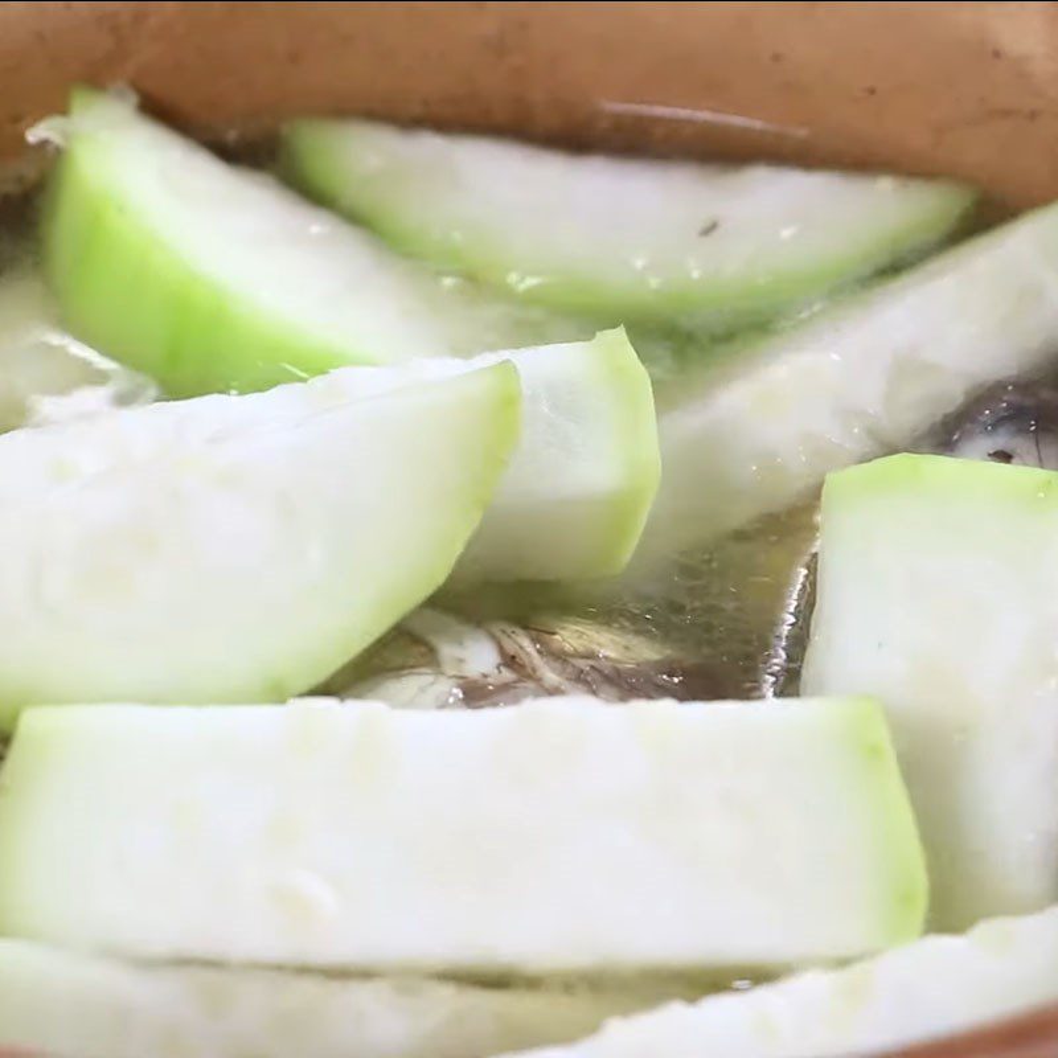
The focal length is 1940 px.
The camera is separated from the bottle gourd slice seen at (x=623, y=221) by 8.6 inches.
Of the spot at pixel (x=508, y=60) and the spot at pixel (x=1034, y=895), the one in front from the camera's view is the spot at pixel (x=1034, y=895).
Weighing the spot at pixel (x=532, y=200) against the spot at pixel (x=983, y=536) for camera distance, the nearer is the spot at pixel (x=983, y=536).
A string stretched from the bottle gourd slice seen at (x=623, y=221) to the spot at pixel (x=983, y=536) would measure 2.5 inches.
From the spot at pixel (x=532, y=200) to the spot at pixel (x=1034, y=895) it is 3.8 inches.
